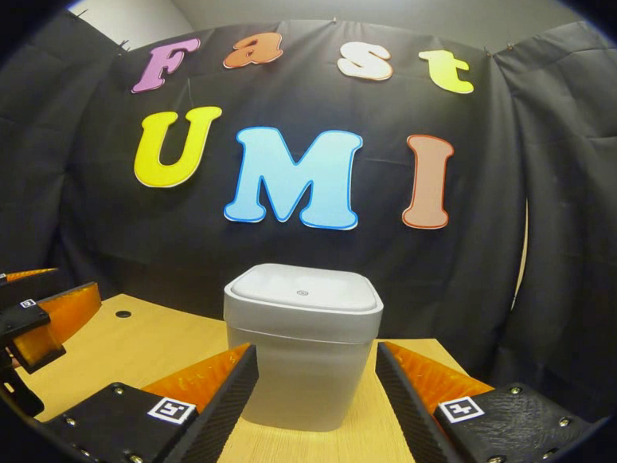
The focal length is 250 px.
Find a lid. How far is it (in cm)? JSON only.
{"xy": [302, 288], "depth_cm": 32.0}
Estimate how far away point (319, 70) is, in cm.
61.8
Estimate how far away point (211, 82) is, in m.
0.624
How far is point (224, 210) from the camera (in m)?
0.634
